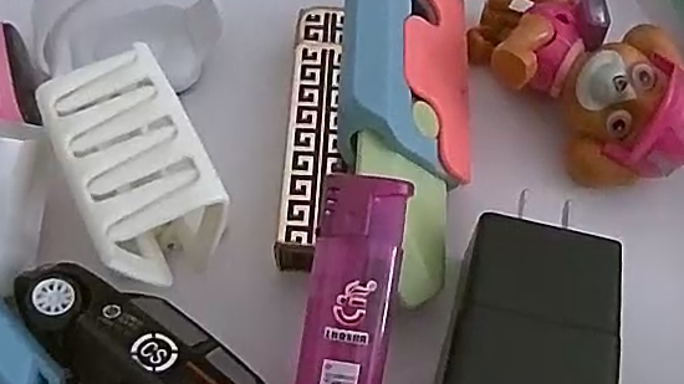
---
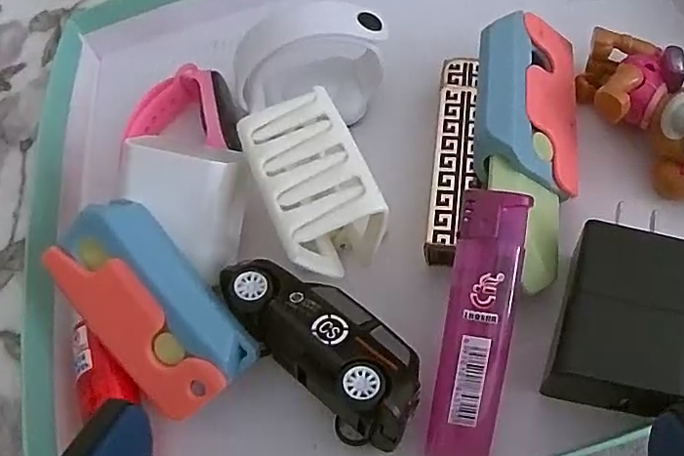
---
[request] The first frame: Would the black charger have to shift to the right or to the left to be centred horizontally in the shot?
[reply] left
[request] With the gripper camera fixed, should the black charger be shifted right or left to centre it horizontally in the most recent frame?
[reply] left
